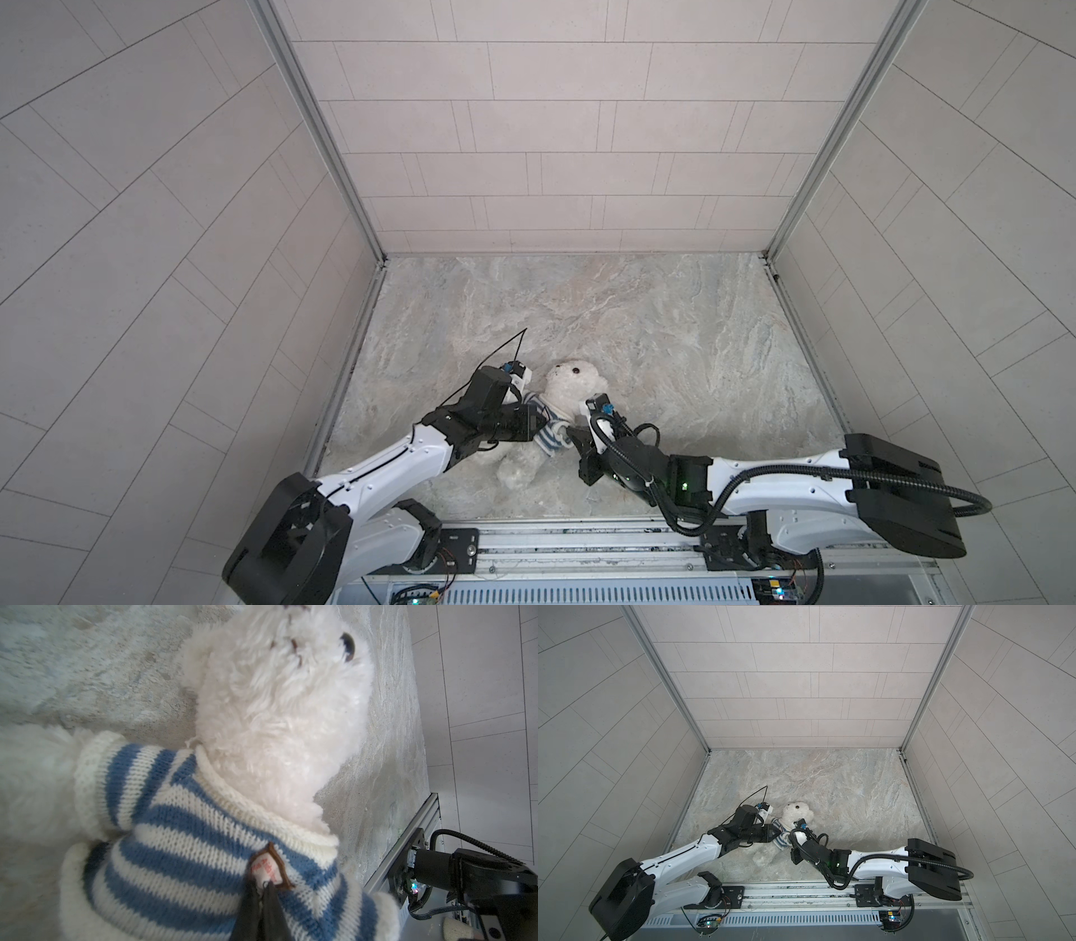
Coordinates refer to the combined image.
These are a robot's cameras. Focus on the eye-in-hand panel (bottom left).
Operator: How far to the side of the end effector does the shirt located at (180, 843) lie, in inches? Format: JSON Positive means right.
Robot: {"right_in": -1.2}
